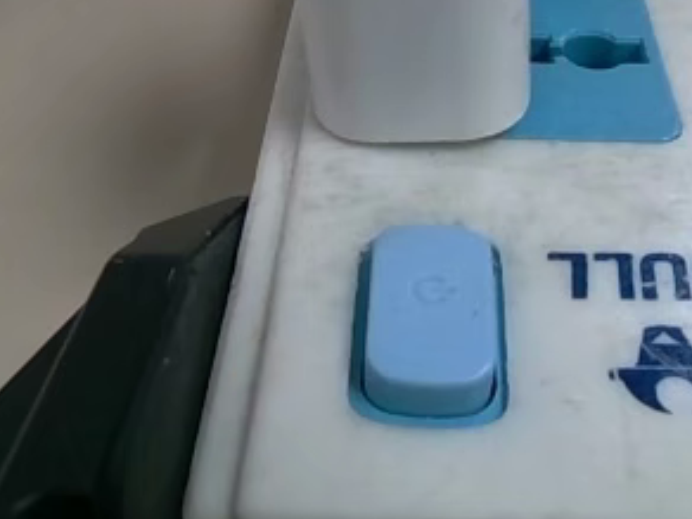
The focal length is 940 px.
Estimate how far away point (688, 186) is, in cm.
9.2
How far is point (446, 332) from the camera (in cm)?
7.4
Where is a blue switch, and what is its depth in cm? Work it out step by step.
Position in the image: (427, 325)
Edges: (359, 323), (503, 323)
Size in pixels = 503 − 359 = 144 px
True size ≈ 1.2 cm
Distance from the camera = focal length × true size ÷ size in pixels = 940 × 1.2 ÷ 144 = 7.8 cm
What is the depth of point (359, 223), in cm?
8.6
